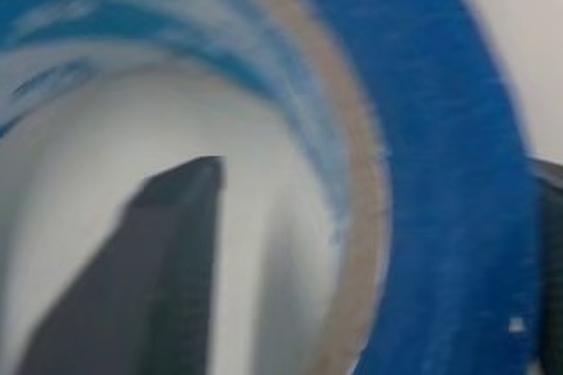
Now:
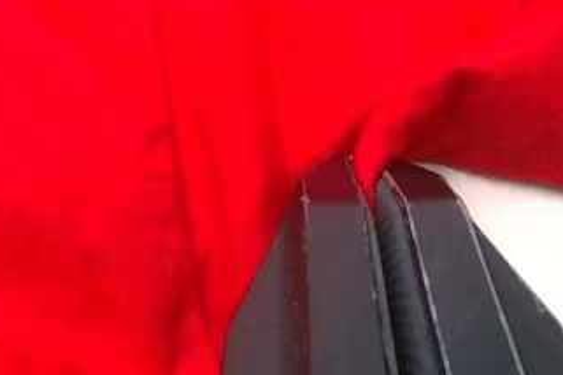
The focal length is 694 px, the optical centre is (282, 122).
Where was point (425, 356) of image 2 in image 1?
on the gripper
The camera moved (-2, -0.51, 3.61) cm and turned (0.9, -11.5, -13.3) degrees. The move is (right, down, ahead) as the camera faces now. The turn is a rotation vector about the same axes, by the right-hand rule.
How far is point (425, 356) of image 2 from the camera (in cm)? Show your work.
Match in image 1: it moves with the camera, so can't triangulate
Depth ~ 6.1 cm
